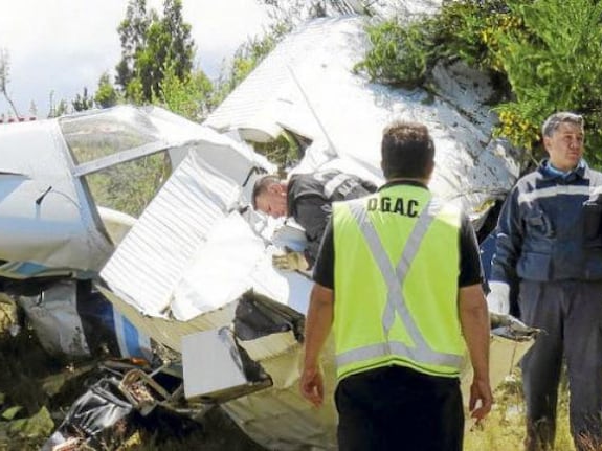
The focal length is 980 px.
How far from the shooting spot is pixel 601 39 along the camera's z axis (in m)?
6.40

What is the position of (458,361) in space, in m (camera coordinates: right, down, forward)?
(0.49, 0.42, 3.04)

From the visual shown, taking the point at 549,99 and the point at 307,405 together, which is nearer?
the point at 307,405

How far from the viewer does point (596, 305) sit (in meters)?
4.60

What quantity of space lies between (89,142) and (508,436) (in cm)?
348

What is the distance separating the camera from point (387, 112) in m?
8.27

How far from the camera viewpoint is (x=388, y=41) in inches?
339

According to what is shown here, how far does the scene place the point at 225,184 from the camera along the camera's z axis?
629 centimetres

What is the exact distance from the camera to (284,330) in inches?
174

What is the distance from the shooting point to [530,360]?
482 centimetres

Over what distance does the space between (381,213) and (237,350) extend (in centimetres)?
173

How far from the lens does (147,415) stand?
544 cm

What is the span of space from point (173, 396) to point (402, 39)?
14.3 feet

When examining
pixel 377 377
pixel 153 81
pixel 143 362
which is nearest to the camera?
pixel 377 377

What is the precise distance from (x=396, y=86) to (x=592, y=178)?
4064 millimetres

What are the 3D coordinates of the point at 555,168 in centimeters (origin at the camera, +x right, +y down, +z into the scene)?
(123, -27, 469)

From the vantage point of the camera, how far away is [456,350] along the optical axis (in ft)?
9.93

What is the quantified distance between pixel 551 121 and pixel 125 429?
274 cm

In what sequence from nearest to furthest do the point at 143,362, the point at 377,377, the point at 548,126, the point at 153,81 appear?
the point at 377,377
the point at 548,126
the point at 143,362
the point at 153,81

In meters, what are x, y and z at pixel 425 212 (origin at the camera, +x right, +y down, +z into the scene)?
(0.39, -0.04, 3.04)

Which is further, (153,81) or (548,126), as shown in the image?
(153,81)

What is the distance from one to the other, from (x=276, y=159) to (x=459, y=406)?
5.20 metres
